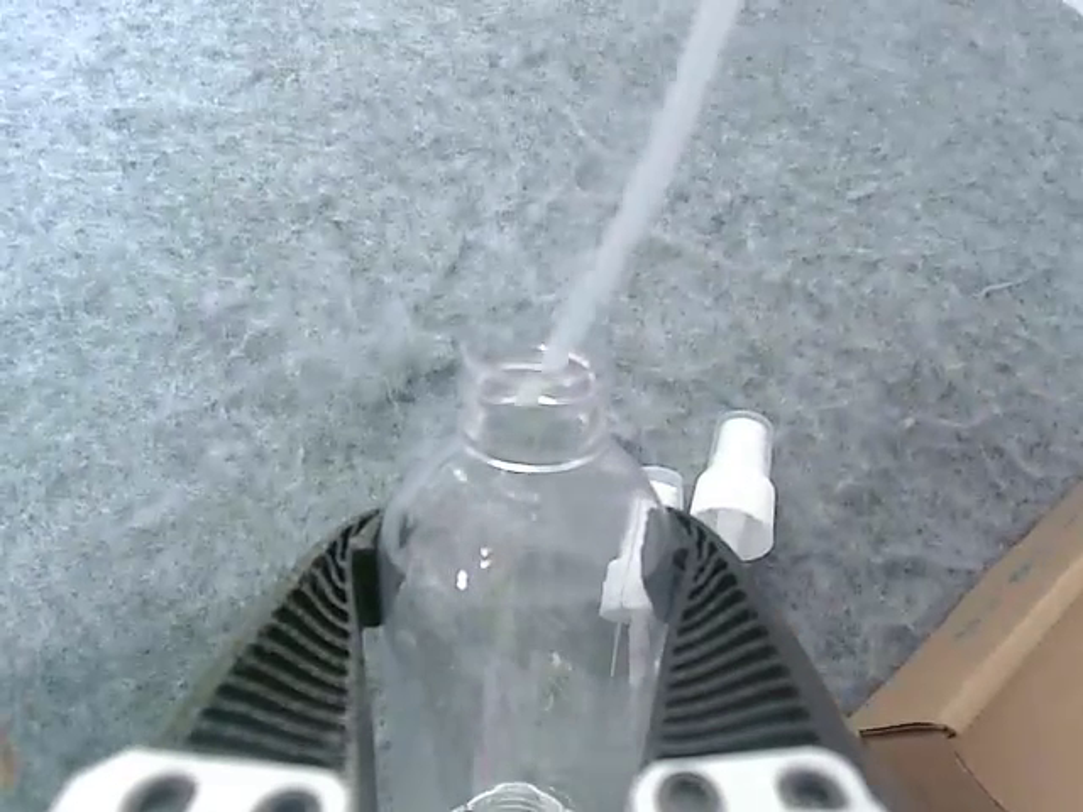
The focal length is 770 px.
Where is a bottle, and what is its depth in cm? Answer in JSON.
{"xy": [520, 694], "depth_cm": 13.4}
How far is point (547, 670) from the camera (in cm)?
13.3
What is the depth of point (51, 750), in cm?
19.0
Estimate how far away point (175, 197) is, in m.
0.274
